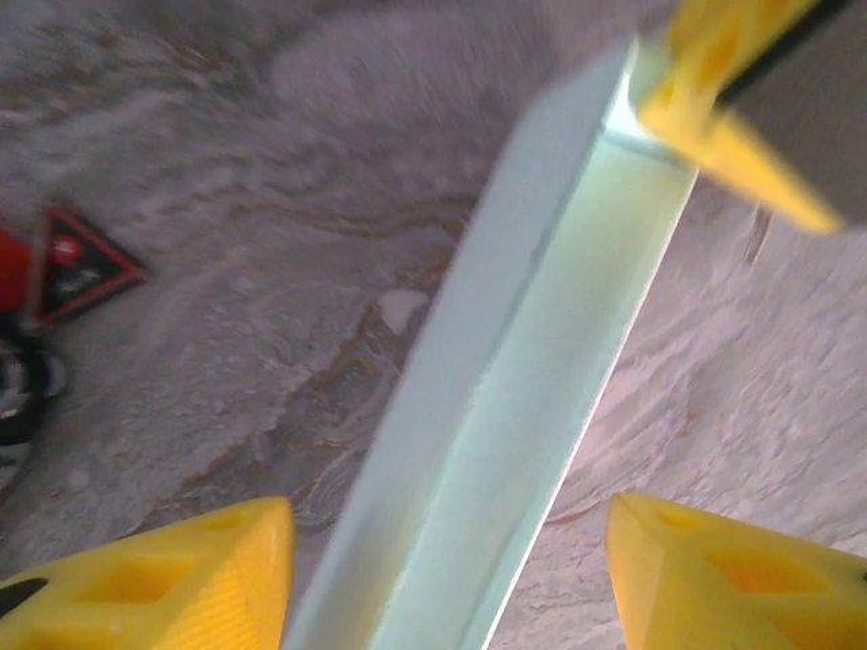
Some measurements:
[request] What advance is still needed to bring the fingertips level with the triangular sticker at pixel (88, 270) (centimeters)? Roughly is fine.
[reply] 17
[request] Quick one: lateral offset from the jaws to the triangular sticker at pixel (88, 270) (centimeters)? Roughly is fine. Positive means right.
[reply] -17
